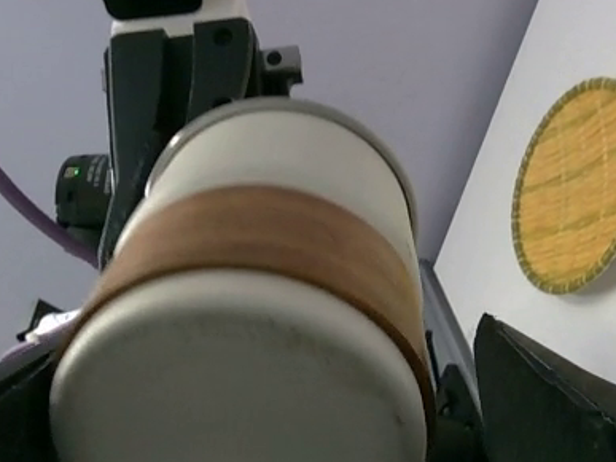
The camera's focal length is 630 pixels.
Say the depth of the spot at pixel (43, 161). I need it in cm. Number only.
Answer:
75.7
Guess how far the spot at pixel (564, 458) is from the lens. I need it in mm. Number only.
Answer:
92
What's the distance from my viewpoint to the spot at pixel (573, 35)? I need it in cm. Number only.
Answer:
58.9
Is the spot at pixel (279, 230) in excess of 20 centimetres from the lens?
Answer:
No.
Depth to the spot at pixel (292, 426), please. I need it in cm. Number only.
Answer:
10.0
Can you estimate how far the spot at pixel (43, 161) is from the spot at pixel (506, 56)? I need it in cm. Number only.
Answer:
56.4
